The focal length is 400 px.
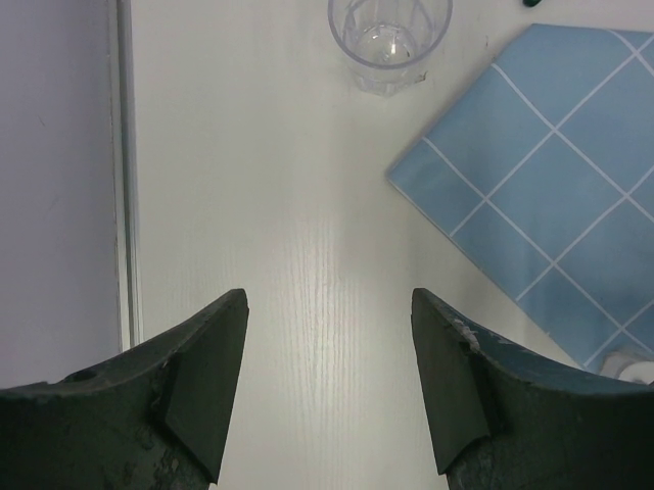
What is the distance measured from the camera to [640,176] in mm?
339

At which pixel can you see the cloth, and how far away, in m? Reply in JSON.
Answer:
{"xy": [553, 203], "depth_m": 0.347}

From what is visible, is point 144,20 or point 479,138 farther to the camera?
point 144,20

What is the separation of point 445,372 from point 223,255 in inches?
11.94

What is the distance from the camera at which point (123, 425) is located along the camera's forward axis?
61 millimetres

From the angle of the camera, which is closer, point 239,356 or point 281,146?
point 239,356

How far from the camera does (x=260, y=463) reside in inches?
15.06

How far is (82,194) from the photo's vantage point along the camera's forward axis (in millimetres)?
381

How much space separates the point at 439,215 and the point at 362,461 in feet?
0.79

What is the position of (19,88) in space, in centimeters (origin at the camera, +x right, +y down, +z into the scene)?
(-25.1, -12.5, 31.6)

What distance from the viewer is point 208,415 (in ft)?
0.34

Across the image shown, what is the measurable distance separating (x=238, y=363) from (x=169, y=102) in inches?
12.66

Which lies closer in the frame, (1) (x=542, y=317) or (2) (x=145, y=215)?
(1) (x=542, y=317)

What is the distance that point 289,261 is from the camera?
0.37 m

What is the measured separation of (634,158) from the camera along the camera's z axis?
339 mm

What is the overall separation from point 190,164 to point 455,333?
336 millimetres

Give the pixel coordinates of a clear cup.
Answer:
[389, 41]

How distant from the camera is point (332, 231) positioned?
36.6cm

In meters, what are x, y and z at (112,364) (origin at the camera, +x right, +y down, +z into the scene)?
(-0.045, 0.025, 0.081)
